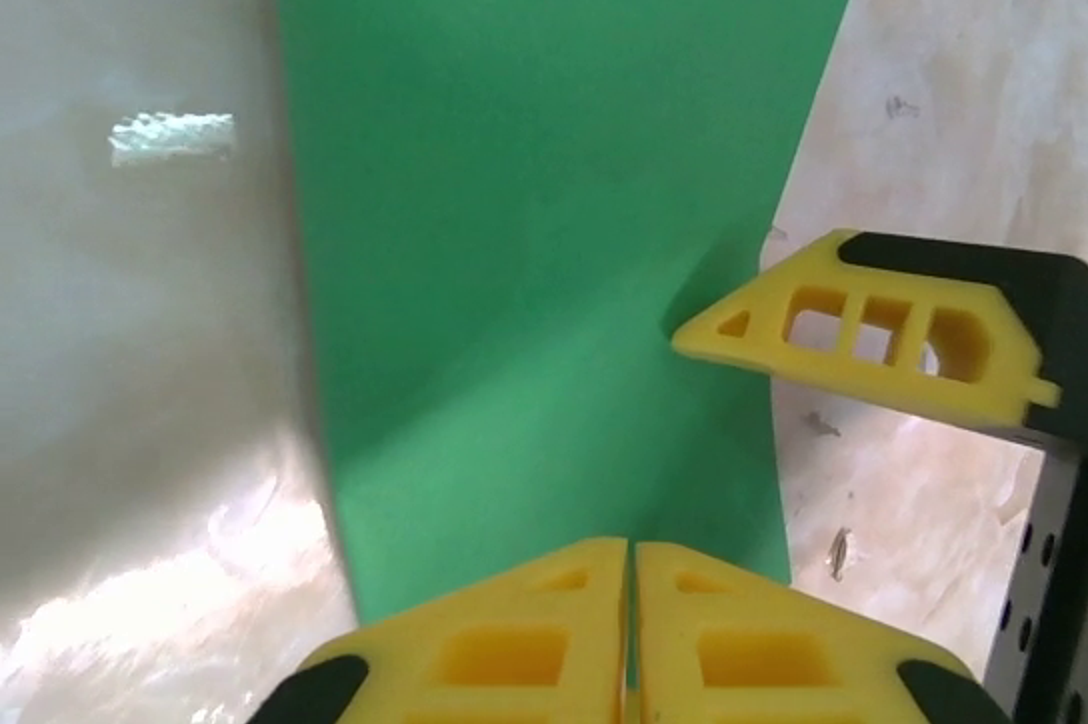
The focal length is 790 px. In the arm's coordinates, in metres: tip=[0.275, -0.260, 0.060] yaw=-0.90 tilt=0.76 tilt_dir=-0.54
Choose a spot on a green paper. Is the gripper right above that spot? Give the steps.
Green paper: at (563, 13)
Where the gripper would land: (447, 459)
Gap right in the image ~ 0.023 m
Gap up in the image ~ 0.070 m
Image right, in the arm's axes = (cos(yaw), sin(yaw)) = (cos(-0.90), sin(-0.90)) = (0.622, -0.783)
Image up, in the arm's axes = (-sin(yaw), cos(yaw)) = (0.783, 0.622)
Move = gap right * image right + gap up * image up = 0.023 * (0.622, -0.783) + 0.070 * (0.783, 0.622) = (0.069, 0.026) m
Target = tip + move = (0.275, -0.260) + (0.069, 0.026) = (0.344, -0.234) m
Length of the move = sqrt(0.069**2 + 0.026**2) = 0.074 m
Lined up (within 0.02 m)? 0.074 >= 0.02, so no
